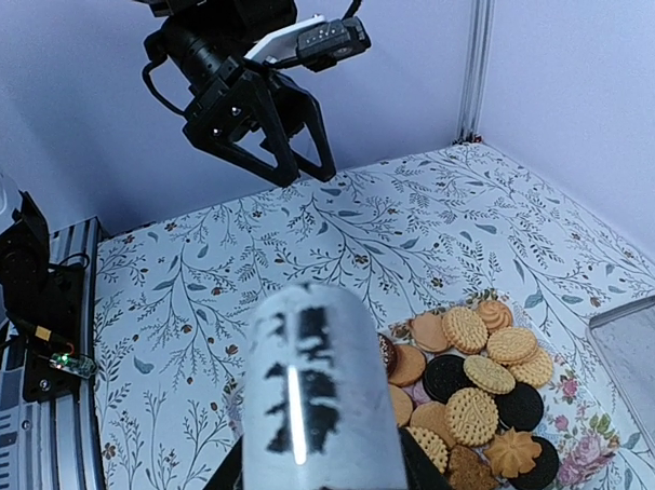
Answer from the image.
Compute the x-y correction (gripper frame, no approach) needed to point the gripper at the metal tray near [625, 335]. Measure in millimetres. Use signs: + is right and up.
339, -121
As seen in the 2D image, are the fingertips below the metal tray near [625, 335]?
yes
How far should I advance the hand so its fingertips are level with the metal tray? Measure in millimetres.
176
